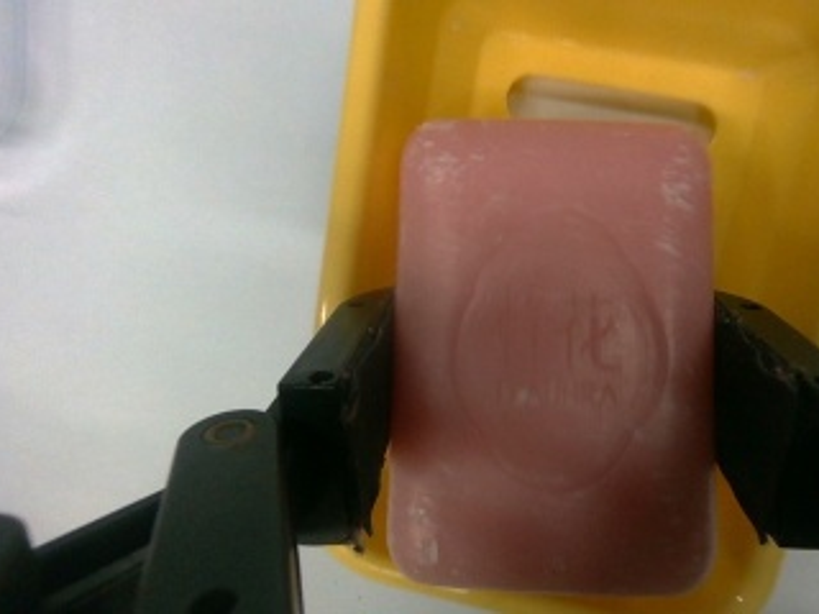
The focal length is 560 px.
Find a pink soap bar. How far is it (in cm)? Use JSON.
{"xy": [554, 446], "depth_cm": 8.0}
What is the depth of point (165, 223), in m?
0.141
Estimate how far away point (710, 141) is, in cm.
11.2
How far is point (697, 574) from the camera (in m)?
0.081
